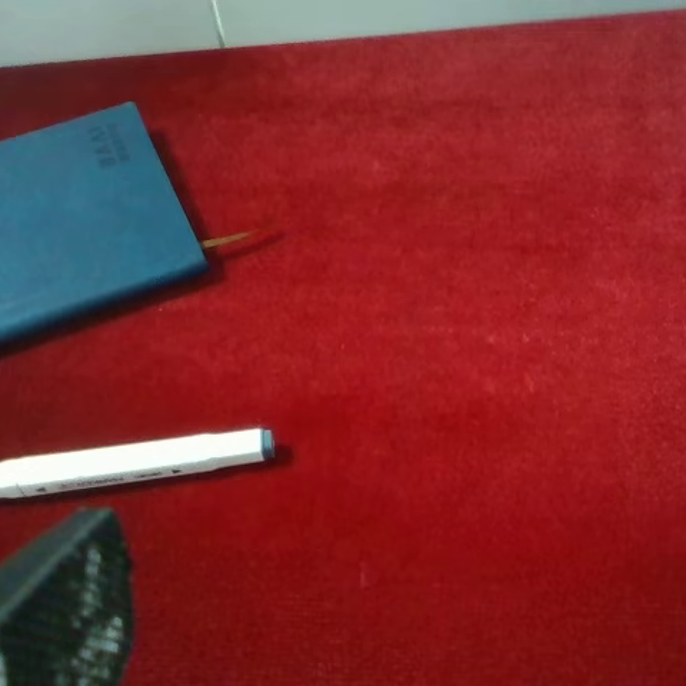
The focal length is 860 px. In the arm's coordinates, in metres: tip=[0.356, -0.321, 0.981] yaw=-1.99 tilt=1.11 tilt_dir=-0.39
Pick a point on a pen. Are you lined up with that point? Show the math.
Pen: pixel (22, 478)
Where the gripper would land, going straight down: below the image
Gap right in the image ~ -0.201 m
Gap up in the image ~ 0.164 m
Image right, in the arm's axes = (cos(yaw), sin(yaw)) = (cos(-1.99), sin(-1.99)) = (-0.407, -0.913)
Image up, in the arm's axes = (-sin(yaw), cos(yaw)) = (0.913, -0.407)
Move = gap right * image right + gap up * image up = -0.201 * (-0.407, -0.913) + 0.164 * (0.913, -0.407) = (0.232, 0.117) m
Goal = tip + move = (0.356, -0.321) + (0.232, 0.117) = (0.588, -0.204) m
Length of the move = sqrt(0.232**2 + 0.117**2) = 0.260 m
Lined up (within 0.02 m)? 0.260 >= 0.02, so no
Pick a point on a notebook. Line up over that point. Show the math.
Notebook: pixel (79, 225)
Where the gripper would land, going straight down: below the image
Gap right in the image ~ -0.216 m
Gap up in the image ~ 0.332 m
Image right, in the arm's axes = (cos(yaw), sin(yaw)) = (cos(-1.99), sin(-1.99)) = (-0.407, -0.913)
Image up, in the arm's axes = (-sin(yaw), cos(yaw)) = (0.913, -0.407)
Move = gap right * image right + gap up * image up = -0.216 * (-0.407, -0.913) + 0.332 * (0.913, -0.407) = (0.391, 0.062) m
Goal = tip + move = (0.356, -0.321) + (0.391, 0.062) = (0.747, -0.259) m
Length of the move = sqrt(0.391**2 + 0.062**2) = 0.396 m
Already lined up (within 0.02 m)? 0.396 >= 0.02, so no
